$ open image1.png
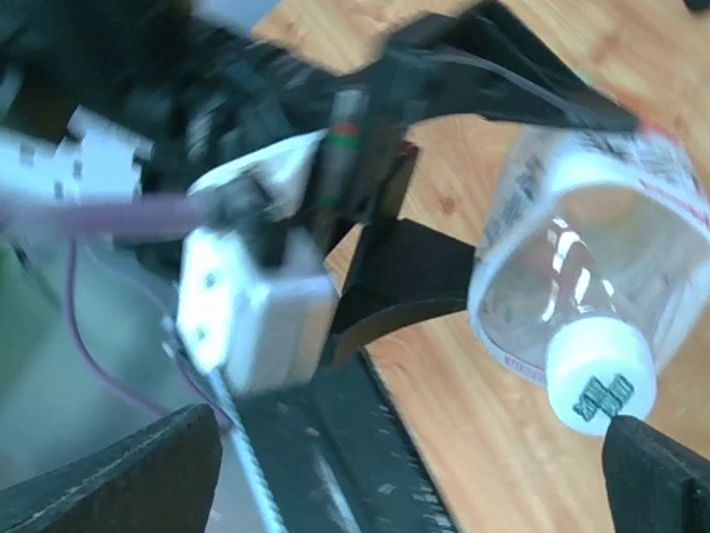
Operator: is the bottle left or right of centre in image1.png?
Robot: right
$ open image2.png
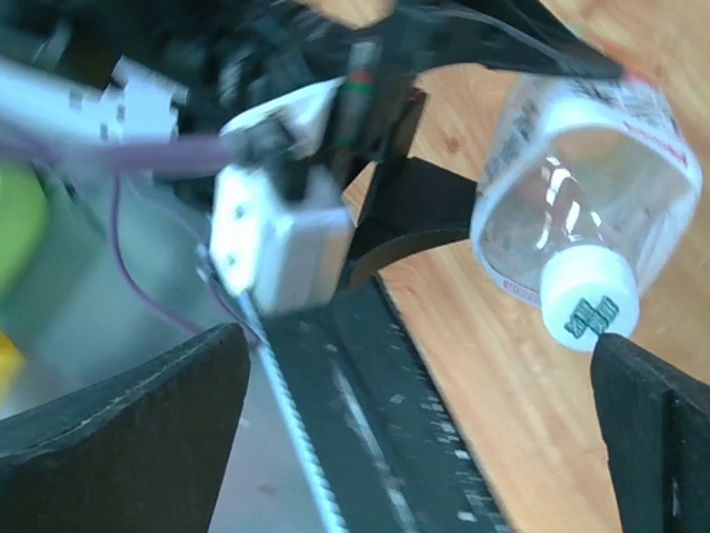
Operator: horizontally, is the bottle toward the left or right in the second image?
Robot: right
